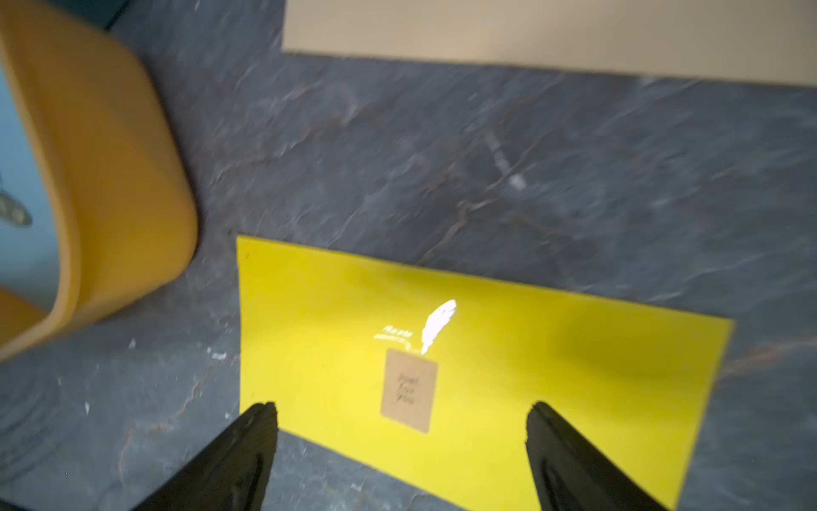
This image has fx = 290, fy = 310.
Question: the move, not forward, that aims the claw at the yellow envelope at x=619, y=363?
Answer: right 8.3 centimetres, up 0.4 centimetres

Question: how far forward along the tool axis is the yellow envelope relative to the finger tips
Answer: 1.9 centimetres

